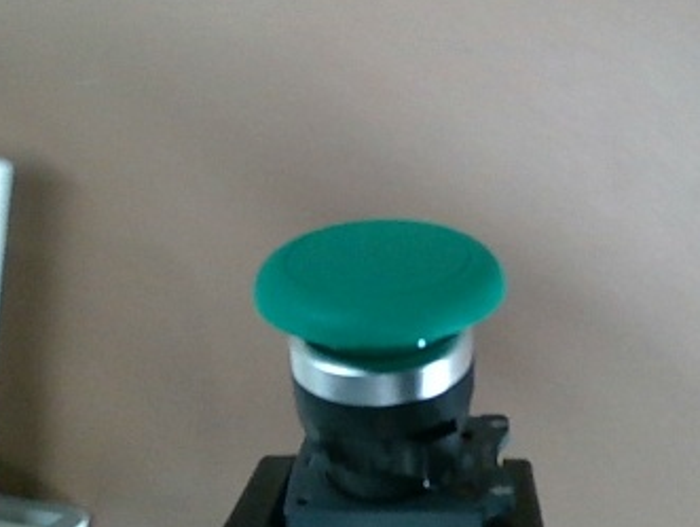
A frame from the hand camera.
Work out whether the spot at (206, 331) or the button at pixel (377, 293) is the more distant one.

The spot at (206, 331) is deeper.

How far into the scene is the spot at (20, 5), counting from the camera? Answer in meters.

Roughly 0.435m.

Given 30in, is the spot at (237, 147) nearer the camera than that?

yes

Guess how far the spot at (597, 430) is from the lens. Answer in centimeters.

The spot at (597, 430) sits about 38.2cm away.

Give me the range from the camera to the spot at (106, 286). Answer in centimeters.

The depth is 44.0cm.

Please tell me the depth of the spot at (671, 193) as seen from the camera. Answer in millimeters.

About 361mm.

